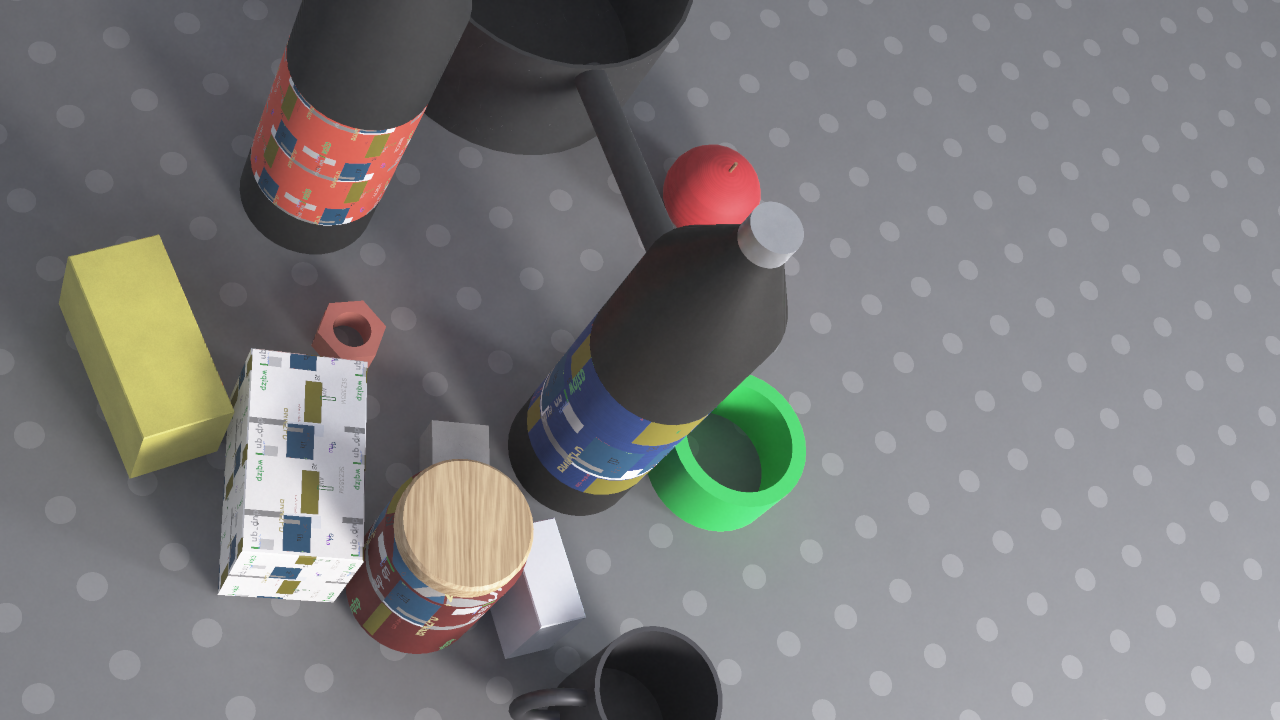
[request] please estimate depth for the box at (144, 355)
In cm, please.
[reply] About 98.9 centimetres.
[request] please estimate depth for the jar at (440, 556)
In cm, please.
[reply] About 94.1 centimetres.
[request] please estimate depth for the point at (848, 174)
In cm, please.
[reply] About 132.6 centimetres.
